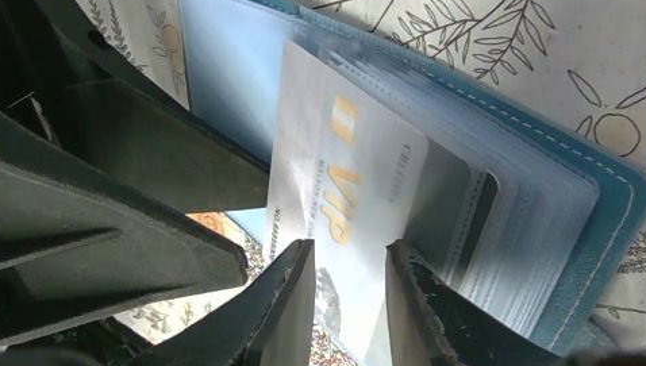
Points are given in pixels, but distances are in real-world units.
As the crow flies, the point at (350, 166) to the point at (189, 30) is 3.2 inches.
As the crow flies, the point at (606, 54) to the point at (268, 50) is 3.7 inches.
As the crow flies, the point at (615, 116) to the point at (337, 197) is 3.0 inches.
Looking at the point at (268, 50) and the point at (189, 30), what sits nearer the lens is the point at (268, 50).
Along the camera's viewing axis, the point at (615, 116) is 4.4 inches out.
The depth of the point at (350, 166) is 6.1 inches.
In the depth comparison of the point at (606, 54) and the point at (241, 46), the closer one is the point at (606, 54).
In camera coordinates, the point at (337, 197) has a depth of 6.4 inches.
